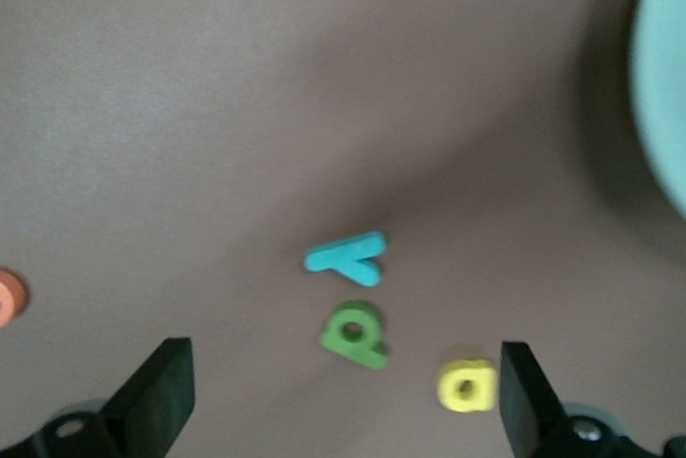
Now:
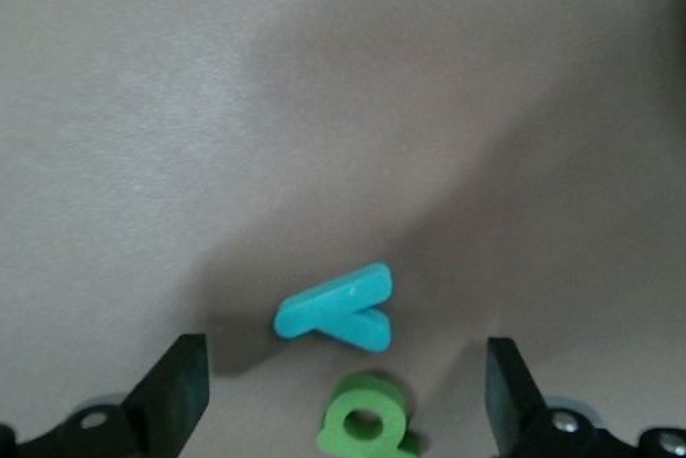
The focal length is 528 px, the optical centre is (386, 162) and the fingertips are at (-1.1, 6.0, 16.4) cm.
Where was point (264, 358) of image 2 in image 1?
[295, 281]
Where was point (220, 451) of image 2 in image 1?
[256, 341]
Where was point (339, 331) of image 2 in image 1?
[345, 270]
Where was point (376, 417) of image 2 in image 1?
[361, 329]
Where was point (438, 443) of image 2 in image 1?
[399, 351]
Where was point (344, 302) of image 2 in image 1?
[350, 253]
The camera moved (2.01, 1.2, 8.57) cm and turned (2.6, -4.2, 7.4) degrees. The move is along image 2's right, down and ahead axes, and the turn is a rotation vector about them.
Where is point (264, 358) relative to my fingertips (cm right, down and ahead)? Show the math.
Match in image 1: (295, 281)
Lens distortion: small
Without the rotation = (295, 281) rotated by (-2.6, 4.2, -7.4) degrees = (351, 314)
Shift in x = 351 − 264 = 87 px
Pixels from centre = 351 − 386 = -35 px
Depth = (focal length × move right − pixels from centre × move ahead) / shift = (528 × 2.01 − (-35) × 8.57) / 87 = (1061.28 − (-299.95)) / 87 = 1361.23 / 87 = 15.6 cm
Right of the camera = (x − centre x) × depth / focal length = (264 − 386) × 15.6 / 528 = -3.6 cm
Down from the camera = (y − centre y) × depth / focal length = (358 − 162) × 15.6 / 528 = 5.8 cm
From the fingertips = (right, down, depth) − fingertips = (-3.6, 5.8, 15.6) − (-1.1, 6.0, 16.4) = (-2.5, -0.2, -0.8) cm
Between the fingers? maybe
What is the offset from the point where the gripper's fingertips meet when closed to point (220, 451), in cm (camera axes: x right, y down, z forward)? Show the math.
Match in image 1: (256, 341)
Lens distortion: small
Without the rotation = (256, 341) rotated by (-2.6, 4.2, -7.4) degrees = (320, 378)
Shift in x = 320 − 220 = 100 px
Pixels from centre = 320 − 386 = -66 px
Depth = (focal length × move right − pixels from centre × move ahead) / shift = (528 × 2.01 − (-66) × 8.57) / 100 = (1061.28 − (-565.62)) / 100 = 1626.9 / 100 = 16.3 cm
Right of the camera = (x − centre x) × depth / focal length = (220 − 386) × 16.3 / 528 = -5.1 cm
Down from the camera = (y − centre y) × depth / focal length = (451 − 162) × 16.3 / 528 = 8.9 cm
From the fingertips = (right, down, depth) − fingertips = (-5.1, 8.9, 16.3) − (-1.1, 6.0, 16.4) = (-4.0, 2.9, -0.1) cm
Between the fingers? no
